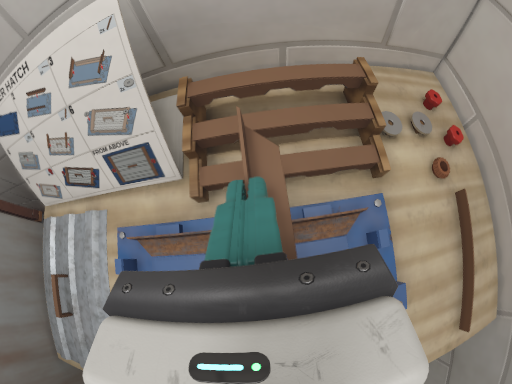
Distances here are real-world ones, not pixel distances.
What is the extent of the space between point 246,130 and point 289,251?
0.364 ft

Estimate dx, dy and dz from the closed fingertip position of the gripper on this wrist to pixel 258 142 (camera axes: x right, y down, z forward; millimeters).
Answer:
(7, -46, 32)

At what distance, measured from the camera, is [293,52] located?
0.364 meters

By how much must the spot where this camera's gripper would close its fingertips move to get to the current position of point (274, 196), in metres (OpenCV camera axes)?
(0.019, 0.001, 0.018)

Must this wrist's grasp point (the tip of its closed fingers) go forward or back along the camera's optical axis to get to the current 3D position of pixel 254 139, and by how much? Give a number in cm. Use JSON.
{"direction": "forward", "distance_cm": 3.3}

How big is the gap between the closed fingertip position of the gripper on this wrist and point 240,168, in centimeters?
15.5

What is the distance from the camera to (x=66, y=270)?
31.0 centimetres

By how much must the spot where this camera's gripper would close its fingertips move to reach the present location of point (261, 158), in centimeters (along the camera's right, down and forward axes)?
(0.9, -3.1, 2.8)

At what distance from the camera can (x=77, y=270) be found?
31.8cm

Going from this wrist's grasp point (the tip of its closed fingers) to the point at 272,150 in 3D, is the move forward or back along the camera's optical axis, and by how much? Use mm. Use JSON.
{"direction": "forward", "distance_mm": 29}

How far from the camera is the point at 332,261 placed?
61 millimetres

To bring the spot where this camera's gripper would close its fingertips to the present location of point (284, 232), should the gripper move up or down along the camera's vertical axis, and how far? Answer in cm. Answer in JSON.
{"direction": "down", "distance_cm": 2.8}

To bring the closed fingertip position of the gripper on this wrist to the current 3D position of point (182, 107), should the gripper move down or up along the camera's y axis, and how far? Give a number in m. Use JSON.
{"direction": "up", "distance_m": 0.124}

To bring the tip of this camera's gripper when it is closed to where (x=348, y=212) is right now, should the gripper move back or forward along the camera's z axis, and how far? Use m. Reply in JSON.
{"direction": "forward", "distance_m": 0.114}

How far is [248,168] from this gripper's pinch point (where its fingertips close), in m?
0.022

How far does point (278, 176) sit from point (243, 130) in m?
0.047

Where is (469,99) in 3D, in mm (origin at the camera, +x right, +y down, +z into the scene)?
(489, -212, 288)

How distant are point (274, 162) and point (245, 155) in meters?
0.034

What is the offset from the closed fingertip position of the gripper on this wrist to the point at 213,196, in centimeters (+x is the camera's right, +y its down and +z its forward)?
(-6.1, 0.4, 17.8)

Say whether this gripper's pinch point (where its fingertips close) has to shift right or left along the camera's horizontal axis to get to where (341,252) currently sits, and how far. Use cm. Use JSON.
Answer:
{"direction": "right", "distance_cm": 3.2}
